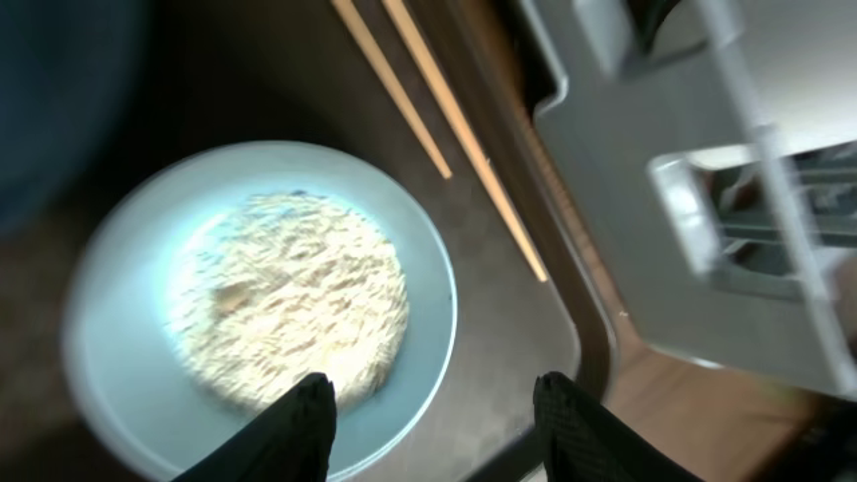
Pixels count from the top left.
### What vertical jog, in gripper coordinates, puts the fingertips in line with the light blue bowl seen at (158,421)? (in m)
down 0.051 metres

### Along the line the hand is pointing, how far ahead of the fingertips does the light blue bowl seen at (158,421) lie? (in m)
roughly 0.037 metres

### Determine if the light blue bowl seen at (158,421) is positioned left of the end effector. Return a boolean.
true

